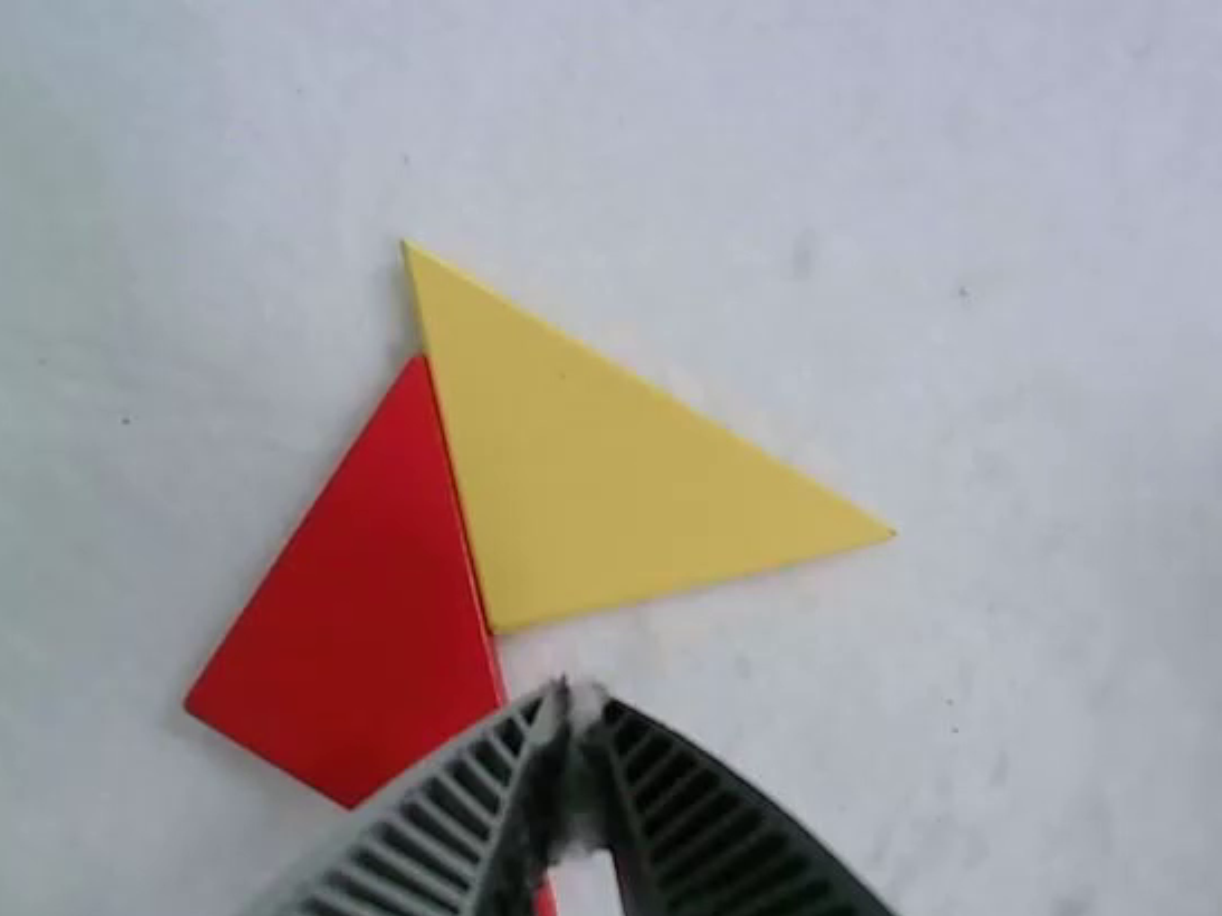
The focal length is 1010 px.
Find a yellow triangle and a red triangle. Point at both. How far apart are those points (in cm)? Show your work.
Yellow triangle: pixel (590, 461), depth ≈ 15.6 cm
Red triangle: pixel (360, 637), depth ≈ 15.9 cm
Difference across the image ≈ 4.5 cm
Depth difference = 15.9 - 15.6 = 0.3 cm
Straight-line distance = √(difference across the image² + depth difference²) = √(4.5² + 0.3²) = 4.5 cm
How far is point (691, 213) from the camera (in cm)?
16.3
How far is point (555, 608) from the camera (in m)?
0.158
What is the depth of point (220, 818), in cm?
15.9
